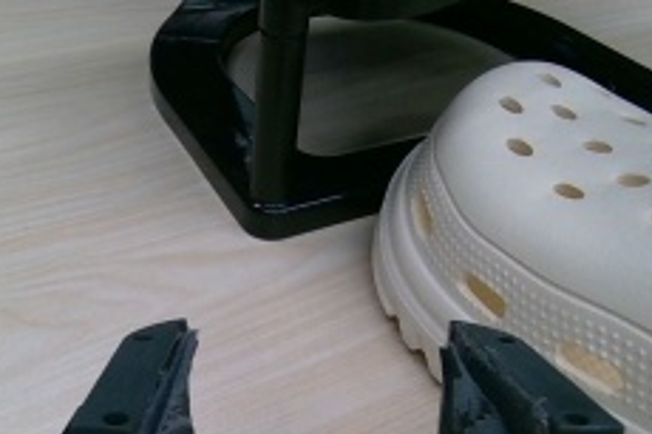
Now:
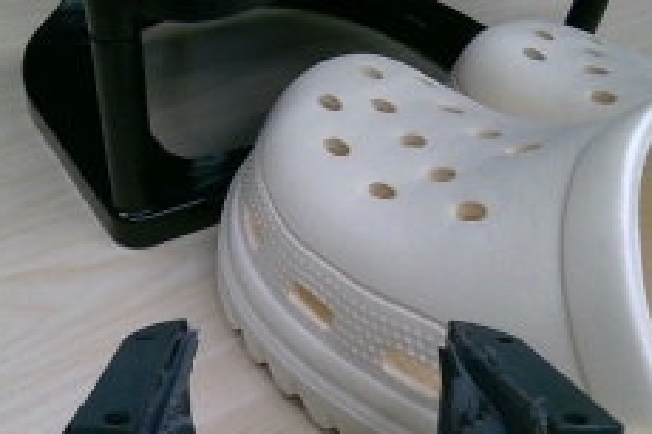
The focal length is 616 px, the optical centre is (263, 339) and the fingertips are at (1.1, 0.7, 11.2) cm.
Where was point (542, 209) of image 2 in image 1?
out of view
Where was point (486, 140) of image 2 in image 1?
out of view
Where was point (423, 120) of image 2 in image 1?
[606, 128]
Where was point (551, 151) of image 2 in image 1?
out of view
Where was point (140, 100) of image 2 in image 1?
[295, 96]
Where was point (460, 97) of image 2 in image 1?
[639, 111]
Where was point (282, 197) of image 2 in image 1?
[460, 190]
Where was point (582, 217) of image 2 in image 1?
out of view
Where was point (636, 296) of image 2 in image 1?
out of view
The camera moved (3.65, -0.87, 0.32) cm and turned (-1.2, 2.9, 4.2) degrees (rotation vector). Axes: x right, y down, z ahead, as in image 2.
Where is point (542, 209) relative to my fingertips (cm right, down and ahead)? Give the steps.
Match in image 1: out of view, so can't triangulate
Depth by eye ≈ 13.3 cm
Right of the camera = (x − centre x) × depth / focal length = (542 − 263) × 13.3 / 616 = 6.0 cm
Down from the camera = (y − centre y) × depth / focal length = (209 − 339) × 13.3 / 616 = -2.8 cm
Offset = (right, down, depth) − fingertips = (6.0, -2.8, 13.3) − (1.1, 0.7, 11.2) = (4.9, -3.5, 2.1) cm
Would closing now pinch that exact spot? no
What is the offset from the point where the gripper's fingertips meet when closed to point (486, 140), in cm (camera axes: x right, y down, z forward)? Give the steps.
Match in image 1: out of view, so can't triangulate
Depth by eye ≈ 17.0 cm
Right of the camera = (x − centre x) × depth / focal length = (486 − 263) × 17.0 / 616 = 6.2 cm
Down from the camera = (y − centre y) × depth / focal length = (140 − 339) × 17.0 / 616 = -5.5 cm
Offset = (right, down, depth) − fingertips = (6.2, -5.5, 17.0) − (1.1, 0.7, 11.2) = (5.1, -6.2, 5.8) cm
Would closing now pinch that exact spot? no
